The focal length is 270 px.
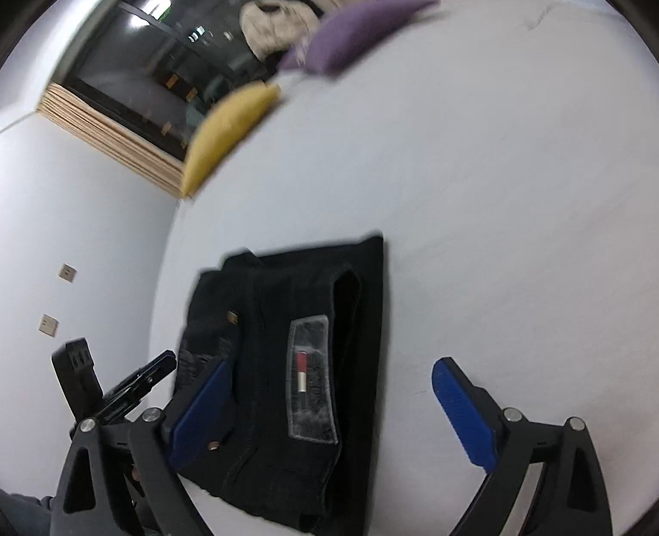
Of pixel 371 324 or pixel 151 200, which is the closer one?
pixel 371 324

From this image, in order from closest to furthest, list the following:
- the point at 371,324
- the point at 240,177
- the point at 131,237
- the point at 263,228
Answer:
the point at 371,324, the point at 263,228, the point at 240,177, the point at 131,237

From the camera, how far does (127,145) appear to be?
150.2cm

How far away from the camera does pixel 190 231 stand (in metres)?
0.537

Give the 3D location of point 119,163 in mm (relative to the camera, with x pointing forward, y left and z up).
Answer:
(1511, 1683, 869)

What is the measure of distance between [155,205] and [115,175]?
44.3 centimetres

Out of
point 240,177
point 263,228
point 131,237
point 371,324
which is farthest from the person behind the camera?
point 131,237

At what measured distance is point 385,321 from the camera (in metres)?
0.192

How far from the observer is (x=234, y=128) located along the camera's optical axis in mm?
583

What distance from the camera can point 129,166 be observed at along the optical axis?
160.2 cm

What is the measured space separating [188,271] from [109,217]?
1.468 metres

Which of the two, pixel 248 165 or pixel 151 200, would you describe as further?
pixel 151 200

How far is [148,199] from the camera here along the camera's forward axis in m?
1.689

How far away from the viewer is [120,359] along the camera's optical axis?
3.138 feet

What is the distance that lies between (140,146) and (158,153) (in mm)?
184

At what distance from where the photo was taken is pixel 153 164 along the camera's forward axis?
1727 mm

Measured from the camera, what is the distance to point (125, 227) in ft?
4.496

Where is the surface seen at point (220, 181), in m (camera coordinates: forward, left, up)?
(0.551, 0.248, 0.201)

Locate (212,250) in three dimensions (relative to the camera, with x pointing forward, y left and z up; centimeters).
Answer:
(42.6, 20.0, 3.2)

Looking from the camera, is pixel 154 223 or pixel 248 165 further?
pixel 154 223

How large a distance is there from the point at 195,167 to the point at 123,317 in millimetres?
1030

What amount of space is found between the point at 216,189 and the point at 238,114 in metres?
0.217

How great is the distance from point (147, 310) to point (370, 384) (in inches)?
60.90
